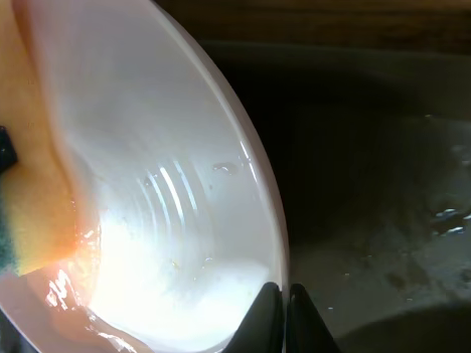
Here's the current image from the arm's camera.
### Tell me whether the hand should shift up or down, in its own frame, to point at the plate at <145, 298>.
down

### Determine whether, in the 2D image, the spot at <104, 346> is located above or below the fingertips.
below

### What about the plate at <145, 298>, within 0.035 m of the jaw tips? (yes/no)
no

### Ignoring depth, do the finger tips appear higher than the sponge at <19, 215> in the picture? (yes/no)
no

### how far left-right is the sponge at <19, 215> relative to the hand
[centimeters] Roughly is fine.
left 11 cm

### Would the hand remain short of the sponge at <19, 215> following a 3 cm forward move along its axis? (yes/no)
yes

